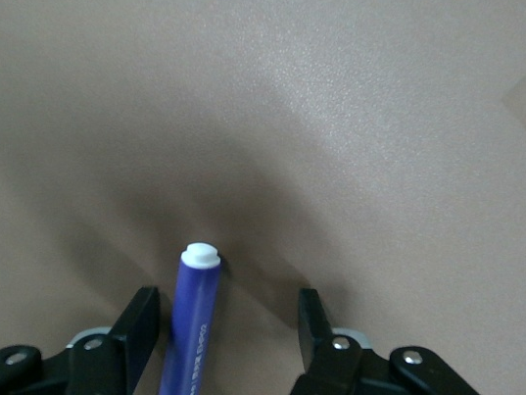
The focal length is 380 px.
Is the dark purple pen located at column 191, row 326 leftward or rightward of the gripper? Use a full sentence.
The lateral correction needed for the dark purple pen located at column 191, row 326 is to the left.
